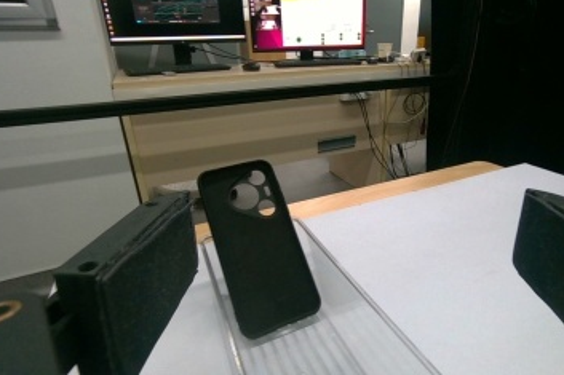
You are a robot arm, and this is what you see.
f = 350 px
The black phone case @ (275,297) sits 0.321 meters from the camera.
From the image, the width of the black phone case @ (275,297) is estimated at 0.076 meters.
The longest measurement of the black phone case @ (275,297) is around 0.164 meters.
